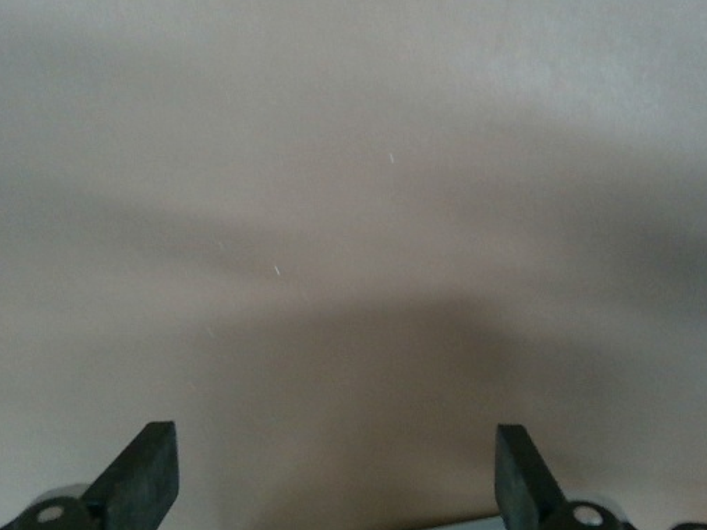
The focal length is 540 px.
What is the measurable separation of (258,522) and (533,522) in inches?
12.76

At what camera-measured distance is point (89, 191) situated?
1.013 ft

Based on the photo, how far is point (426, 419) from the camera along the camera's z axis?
370 millimetres

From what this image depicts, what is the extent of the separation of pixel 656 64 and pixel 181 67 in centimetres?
26.3

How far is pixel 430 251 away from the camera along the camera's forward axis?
12.94 inches

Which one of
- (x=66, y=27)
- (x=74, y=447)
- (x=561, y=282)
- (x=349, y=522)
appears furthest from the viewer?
(x=349, y=522)

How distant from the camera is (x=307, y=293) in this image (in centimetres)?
33.5

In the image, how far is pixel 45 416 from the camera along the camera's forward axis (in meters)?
0.358

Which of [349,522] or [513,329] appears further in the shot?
[349,522]

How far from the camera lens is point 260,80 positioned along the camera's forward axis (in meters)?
0.292

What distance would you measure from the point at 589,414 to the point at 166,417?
0.946ft

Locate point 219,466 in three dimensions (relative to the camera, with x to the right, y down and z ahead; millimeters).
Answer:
(-92, 138, 377)

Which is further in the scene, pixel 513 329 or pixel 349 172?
pixel 513 329

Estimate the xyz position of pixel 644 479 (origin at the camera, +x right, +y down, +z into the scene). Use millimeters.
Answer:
(216, 159, 396)

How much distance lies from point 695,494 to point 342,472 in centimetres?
26.9

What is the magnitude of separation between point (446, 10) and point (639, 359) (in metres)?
0.258

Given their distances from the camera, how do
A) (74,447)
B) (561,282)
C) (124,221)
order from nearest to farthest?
1. (124,221)
2. (561,282)
3. (74,447)

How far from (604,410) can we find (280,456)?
22.7 centimetres

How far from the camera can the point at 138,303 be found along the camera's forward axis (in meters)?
0.333

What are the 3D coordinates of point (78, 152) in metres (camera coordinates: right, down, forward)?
(-0.152, -0.062, 0.301)

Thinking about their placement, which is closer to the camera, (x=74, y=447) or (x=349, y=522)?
(x=74, y=447)

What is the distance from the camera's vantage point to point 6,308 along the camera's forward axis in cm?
33.1

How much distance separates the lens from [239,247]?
32.3cm
